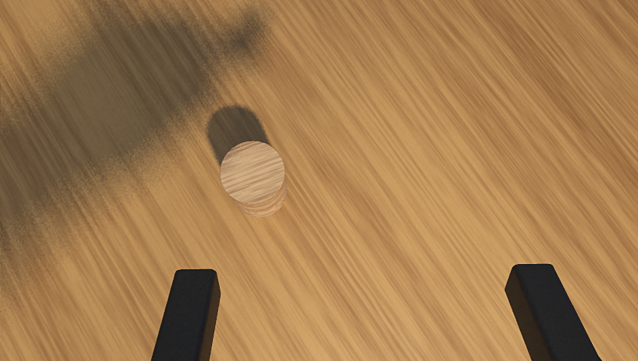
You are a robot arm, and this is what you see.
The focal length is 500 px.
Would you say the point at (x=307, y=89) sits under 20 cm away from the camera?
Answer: no
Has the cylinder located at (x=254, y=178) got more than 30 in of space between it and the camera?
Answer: no
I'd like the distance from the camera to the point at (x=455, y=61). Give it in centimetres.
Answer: 38.3 cm
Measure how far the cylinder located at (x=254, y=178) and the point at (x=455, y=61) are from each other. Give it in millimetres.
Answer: 190 mm
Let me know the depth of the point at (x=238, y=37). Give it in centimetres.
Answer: 38.1 cm
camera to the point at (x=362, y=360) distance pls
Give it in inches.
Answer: 13.1 in
